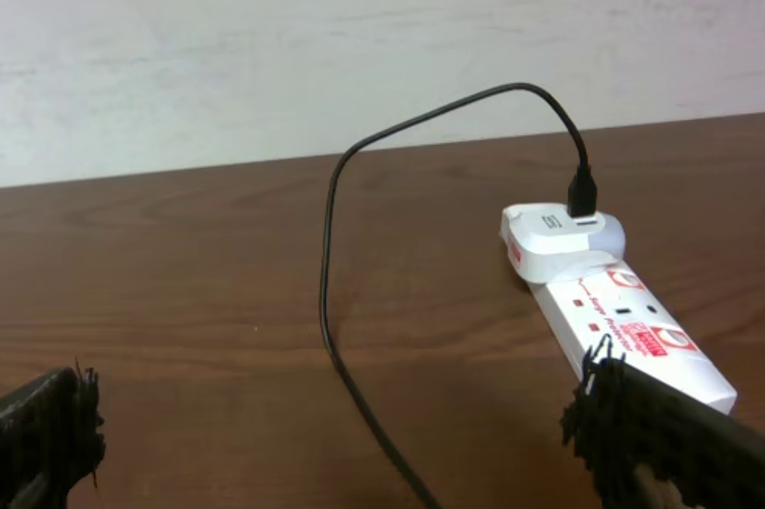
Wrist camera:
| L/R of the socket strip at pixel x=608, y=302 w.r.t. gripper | right |
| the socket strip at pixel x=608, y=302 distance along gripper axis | 19.5 cm |
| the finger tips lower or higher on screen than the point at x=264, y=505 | higher |
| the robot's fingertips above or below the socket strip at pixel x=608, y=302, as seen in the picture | below |
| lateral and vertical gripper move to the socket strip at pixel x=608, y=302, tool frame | 17.6 cm to the right, 10.0 cm down |
